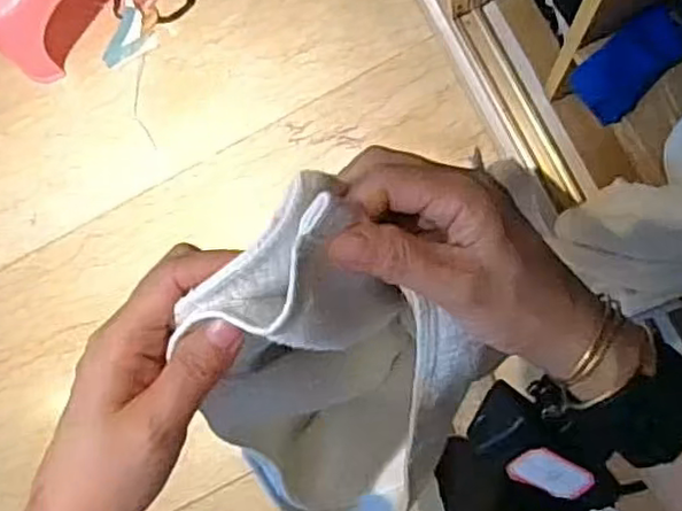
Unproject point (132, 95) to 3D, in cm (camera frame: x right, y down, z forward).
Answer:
(-40.4, -31.4, 144.7)

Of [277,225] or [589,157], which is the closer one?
[277,225]

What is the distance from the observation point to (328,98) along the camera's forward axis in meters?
1.368

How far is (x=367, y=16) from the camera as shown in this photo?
4.448 feet

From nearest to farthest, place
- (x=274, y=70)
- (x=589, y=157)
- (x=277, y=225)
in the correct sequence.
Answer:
(x=277, y=225) → (x=589, y=157) → (x=274, y=70)

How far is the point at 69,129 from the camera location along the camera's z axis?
1462 mm

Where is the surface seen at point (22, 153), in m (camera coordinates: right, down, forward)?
(-0.624, -0.204, 1.478)

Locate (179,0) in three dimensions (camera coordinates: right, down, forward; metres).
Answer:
(-0.311, -0.498, 1.426)

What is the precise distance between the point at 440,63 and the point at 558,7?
0.845 ft

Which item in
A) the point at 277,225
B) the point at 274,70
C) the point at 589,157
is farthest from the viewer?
the point at 274,70

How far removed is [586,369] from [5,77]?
4.901 feet

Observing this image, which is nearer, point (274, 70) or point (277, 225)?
point (277, 225)

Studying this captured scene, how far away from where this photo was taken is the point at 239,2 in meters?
1.418

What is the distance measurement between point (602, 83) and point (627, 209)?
0.168m

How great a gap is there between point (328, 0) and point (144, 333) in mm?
1226

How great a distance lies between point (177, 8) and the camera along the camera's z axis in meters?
1.422

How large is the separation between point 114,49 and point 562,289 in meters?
1.346

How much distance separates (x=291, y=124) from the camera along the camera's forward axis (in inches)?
54.21

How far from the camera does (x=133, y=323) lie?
269 mm

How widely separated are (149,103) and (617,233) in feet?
3.091

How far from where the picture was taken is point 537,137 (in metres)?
1.193

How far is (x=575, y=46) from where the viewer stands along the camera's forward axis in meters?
0.906
